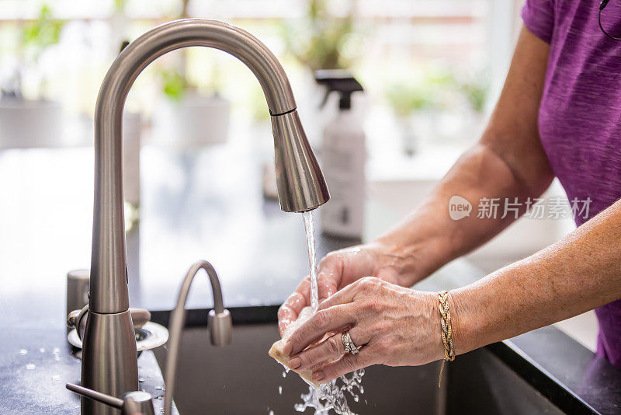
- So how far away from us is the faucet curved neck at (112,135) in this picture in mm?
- 1074mm.
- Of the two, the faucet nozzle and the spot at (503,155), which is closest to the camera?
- The faucet nozzle.
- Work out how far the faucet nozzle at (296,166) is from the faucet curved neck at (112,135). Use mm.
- 180mm.
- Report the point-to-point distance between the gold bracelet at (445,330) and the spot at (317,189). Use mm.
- 229mm.
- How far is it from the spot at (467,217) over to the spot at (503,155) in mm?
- 98mm.
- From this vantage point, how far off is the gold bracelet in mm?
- 1181mm.
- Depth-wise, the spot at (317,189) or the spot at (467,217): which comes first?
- The spot at (317,189).
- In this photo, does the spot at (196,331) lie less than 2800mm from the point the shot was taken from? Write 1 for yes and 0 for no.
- 1
